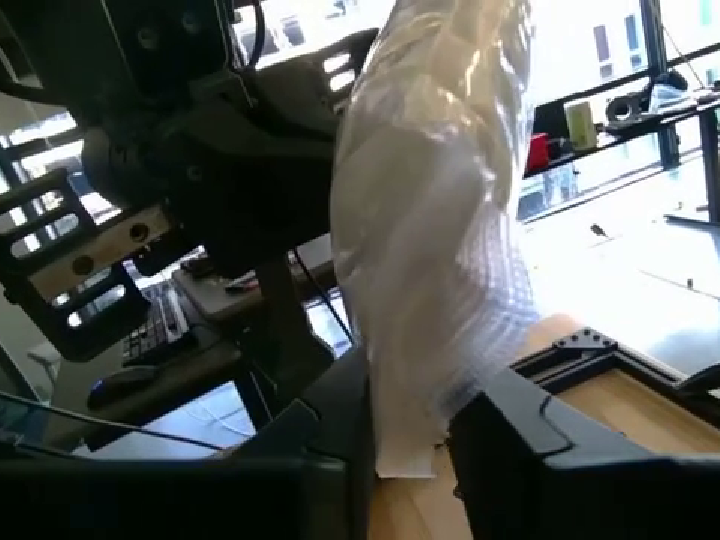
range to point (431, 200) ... 7.2 centimeters
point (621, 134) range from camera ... 236.2 centimeters
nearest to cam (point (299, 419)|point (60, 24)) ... Point (299, 419)
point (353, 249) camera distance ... 7.9 centimeters
